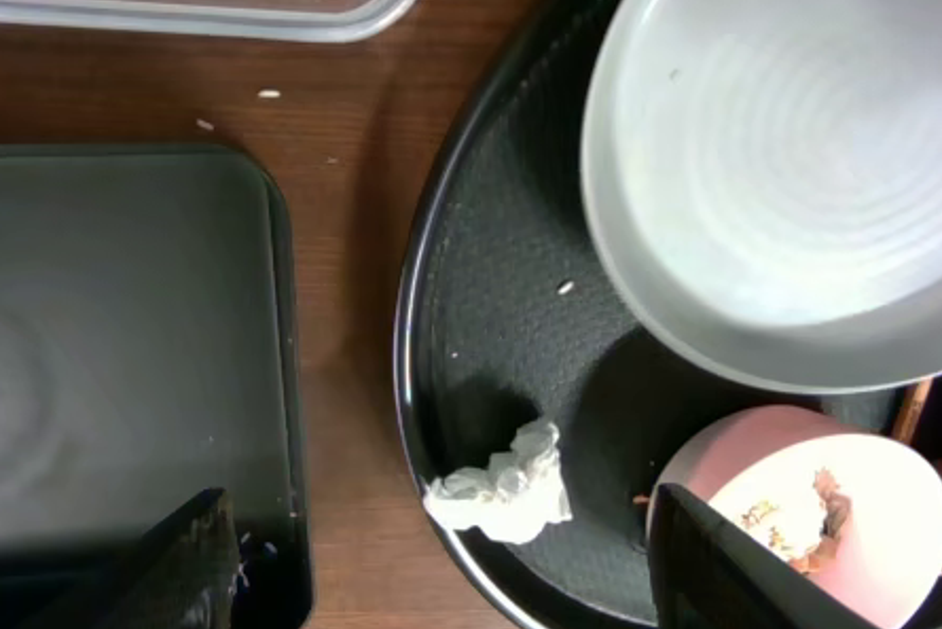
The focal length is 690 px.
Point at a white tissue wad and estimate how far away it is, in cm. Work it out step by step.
Location: (511, 498)
Opposite edges: (455, 528), (560, 464)
Apparent size = sqrt((560 - 455)^2 + (528 - 464)^2) = 123 px
True size ≈ 4.7 cm
Depth = focal length * true size / apparent size = 690 * 4.7 / 123 = 26.4 cm
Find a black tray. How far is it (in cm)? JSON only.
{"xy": [523, 344], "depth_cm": 26.9}
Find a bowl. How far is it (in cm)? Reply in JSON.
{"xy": [758, 452], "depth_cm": 25.5}
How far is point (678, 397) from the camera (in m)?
0.286
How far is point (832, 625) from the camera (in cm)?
5.9
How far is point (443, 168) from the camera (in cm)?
22.4
